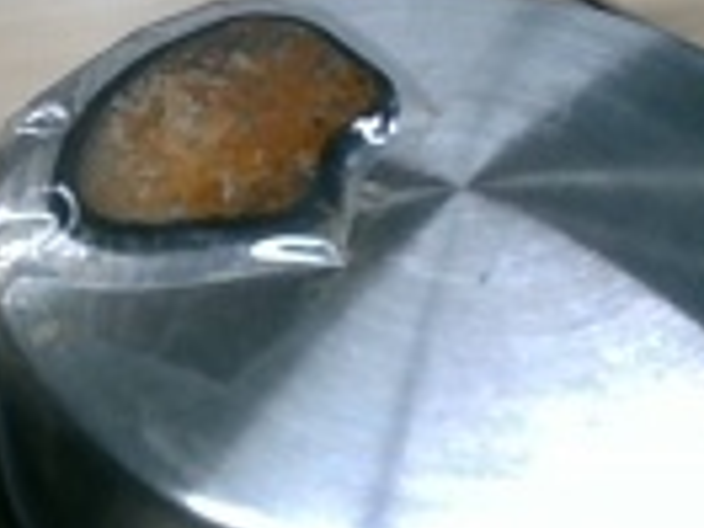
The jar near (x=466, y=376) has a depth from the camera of 0.069 m.
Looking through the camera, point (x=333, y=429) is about 0.065 m away.
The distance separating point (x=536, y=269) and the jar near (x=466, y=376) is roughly 0.011 m.
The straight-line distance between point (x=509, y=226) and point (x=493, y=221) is 0.001 m.
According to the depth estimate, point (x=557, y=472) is 0.065 m from the camera.
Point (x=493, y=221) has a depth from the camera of 0.078 m.
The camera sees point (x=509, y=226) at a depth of 0.078 m.
